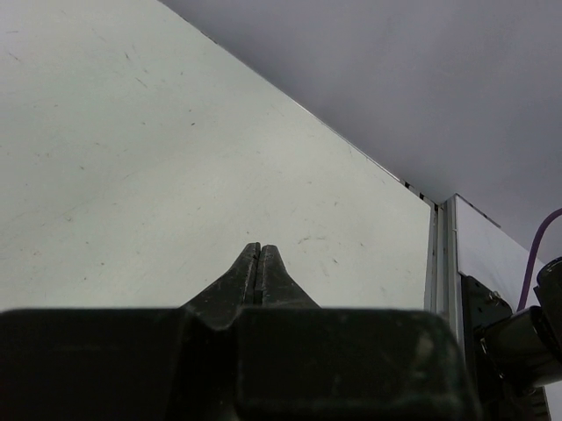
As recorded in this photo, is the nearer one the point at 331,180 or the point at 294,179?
the point at 294,179

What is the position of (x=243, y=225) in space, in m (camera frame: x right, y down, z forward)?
(-0.026, 0.010, 0.296)

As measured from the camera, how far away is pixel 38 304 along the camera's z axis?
185mm

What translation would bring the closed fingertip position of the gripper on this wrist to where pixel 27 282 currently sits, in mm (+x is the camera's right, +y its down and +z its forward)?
(-132, 22, 40)

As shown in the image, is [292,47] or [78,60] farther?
[292,47]

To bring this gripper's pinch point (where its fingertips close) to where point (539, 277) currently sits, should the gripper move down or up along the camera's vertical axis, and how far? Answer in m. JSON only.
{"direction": "down", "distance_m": 0.040}

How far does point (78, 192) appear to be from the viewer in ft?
0.783

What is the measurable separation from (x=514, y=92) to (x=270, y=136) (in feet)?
1.112

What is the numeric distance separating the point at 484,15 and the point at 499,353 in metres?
0.400

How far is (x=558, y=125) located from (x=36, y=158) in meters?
0.599

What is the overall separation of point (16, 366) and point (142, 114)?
1.069 feet

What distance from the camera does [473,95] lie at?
1.559 feet

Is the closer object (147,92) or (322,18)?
(147,92)

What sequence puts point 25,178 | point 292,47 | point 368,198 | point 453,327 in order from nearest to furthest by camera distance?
1. point 25,178
2. point 453,327
3. point 368,198
4. point 292,47

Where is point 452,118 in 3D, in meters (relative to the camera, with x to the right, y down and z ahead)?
(0.260, -0.139, 0.499)

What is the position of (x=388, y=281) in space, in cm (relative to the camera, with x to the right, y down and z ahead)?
(11.5, 6.9, 34.6)

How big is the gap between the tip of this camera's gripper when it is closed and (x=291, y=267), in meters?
0.148

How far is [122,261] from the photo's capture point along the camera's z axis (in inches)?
8.79

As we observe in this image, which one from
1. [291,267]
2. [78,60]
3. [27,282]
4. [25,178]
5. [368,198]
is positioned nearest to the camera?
[27,282]

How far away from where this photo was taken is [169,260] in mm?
241

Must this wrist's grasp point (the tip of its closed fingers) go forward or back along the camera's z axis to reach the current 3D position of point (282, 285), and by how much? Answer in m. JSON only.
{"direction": "back", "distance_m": 0.053}

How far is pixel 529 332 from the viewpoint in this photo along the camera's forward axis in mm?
303

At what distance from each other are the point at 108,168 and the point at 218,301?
22.0cm

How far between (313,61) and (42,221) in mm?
442

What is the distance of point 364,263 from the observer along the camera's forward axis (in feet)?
1.133

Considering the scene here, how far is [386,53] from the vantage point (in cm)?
48.7

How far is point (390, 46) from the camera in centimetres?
48.1
